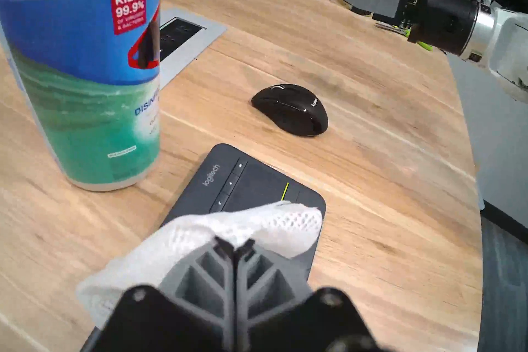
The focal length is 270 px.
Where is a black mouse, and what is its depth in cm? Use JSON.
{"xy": [290, 105], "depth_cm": 33.5}
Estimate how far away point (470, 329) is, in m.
0.246
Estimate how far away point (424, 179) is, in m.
0.365
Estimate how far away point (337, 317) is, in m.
0.067
